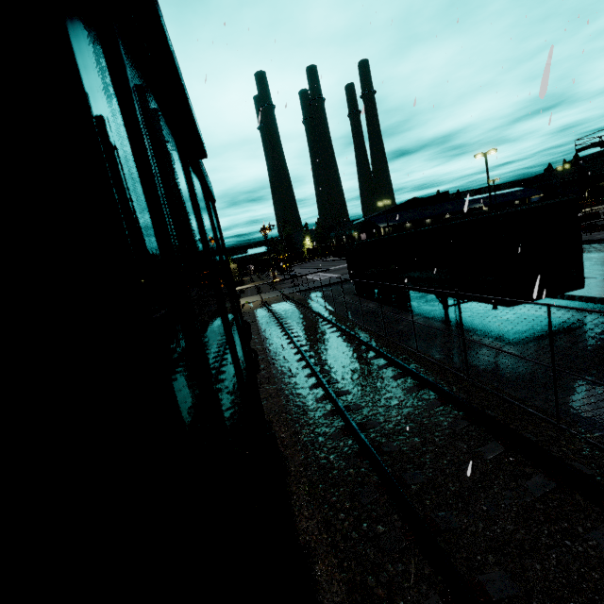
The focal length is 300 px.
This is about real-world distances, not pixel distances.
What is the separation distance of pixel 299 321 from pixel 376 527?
12.7 metres

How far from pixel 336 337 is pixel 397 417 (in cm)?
617

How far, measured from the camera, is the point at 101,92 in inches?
34.3

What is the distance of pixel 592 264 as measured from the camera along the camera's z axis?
16.1m

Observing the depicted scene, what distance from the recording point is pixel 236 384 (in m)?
2.38

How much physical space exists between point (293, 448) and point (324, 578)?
8.16ft

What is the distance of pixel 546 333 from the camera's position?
9.41m

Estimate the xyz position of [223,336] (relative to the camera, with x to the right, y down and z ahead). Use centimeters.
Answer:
(-60, 26, 228)

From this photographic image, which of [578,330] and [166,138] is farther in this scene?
[578,330]

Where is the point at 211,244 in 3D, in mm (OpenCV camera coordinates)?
(-940, -596, 3150)

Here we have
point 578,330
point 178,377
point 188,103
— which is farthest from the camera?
point 578,330

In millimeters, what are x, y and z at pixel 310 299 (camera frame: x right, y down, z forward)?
(623, -183, 23469)

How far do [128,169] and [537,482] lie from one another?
5438 mm

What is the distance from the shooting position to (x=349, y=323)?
14.0 metres

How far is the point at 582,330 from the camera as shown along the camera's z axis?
907 centimetres

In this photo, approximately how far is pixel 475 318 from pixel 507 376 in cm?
582

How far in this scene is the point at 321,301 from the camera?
2197 centimetres

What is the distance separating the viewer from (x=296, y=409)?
7320 mm

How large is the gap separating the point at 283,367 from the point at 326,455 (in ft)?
16.1

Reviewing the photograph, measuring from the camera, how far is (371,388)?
7379 mm

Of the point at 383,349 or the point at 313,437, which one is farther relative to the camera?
the point at 383,349

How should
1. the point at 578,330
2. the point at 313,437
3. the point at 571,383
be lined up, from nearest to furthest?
the point at 313,437 → the point at 571,383 → the point at 578,330

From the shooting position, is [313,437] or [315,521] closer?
[315,521]
